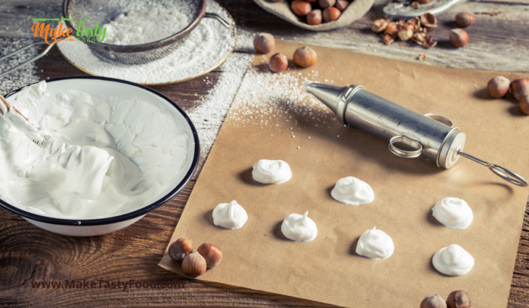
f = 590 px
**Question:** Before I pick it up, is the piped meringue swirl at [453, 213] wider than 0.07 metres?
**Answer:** no

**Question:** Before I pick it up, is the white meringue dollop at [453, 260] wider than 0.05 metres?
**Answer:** no

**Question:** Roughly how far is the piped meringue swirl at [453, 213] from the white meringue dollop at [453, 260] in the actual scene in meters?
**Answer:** 0.046 metres

